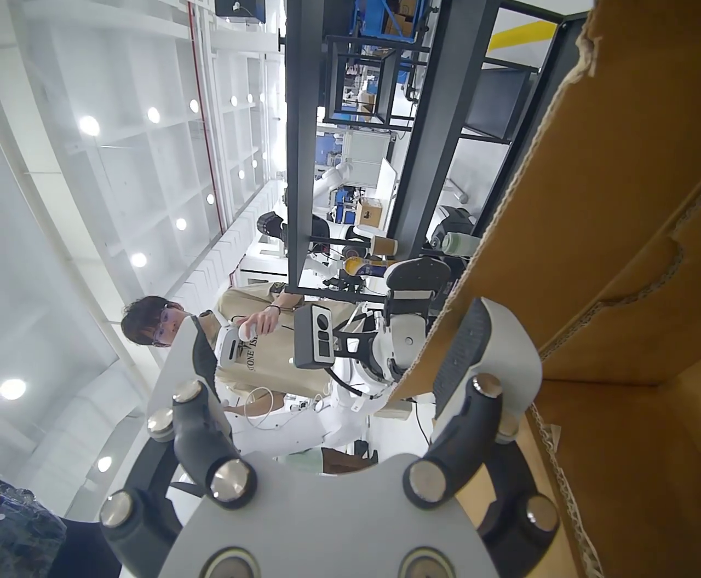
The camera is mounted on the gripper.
<question>How far apart are the spot at pixel <122, 61> and the spot at pixel <250, 93> in real space, point to point, in millimetres? Number only.</question>
<answer>2248</answer>
<question>How far apart are the spot at pixel <230, 339> and the spot at pixel <204, 466> in real space, point to point, in millimetres? Number only.</question>
<answer>895</answer>
<question>How far apart are the spot at pixel <83, 429> and the spot at pixel <525, 354> in real space, point to point, in millimetres? Number only.</question>
<answer>4717</answer>
<question>Which object, the spot at pixel <230, 339> or the spot at pixel <546, 306>, has more distance to the camera?</question>
<answer>spot at pixel <230, 339></answer>
<question>Identify whichever of the spot at pixel <250, 93> and the spot at pixel <525, 354> lies farther from the camera.</question>
<answer>spot at pixel <250, 93></answer>
<question>Estimate the camera's range to the spot at pixel <83, 429>. Answer in millimetres. Number only.</question>
<answer>3162</answer>
